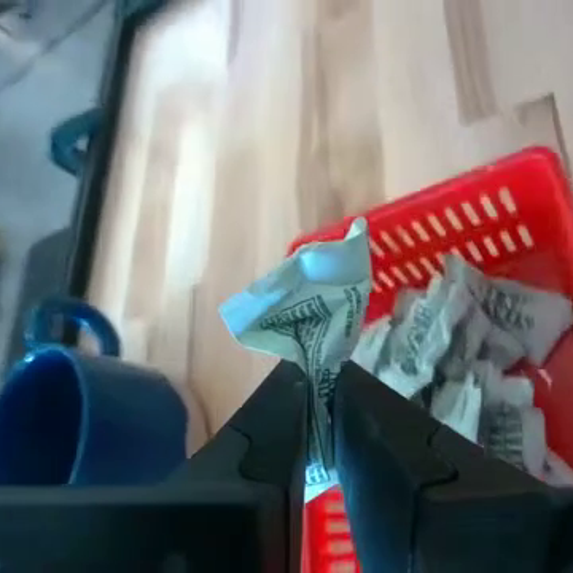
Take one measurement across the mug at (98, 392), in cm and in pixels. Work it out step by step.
Real span ~ 10.1 cm
Endpoints: (0, 392), (175, 392)
Span in the image = 175 - 0 = 175 px
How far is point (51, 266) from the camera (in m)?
2.284
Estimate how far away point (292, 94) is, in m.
0.354
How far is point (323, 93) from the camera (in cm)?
33.4
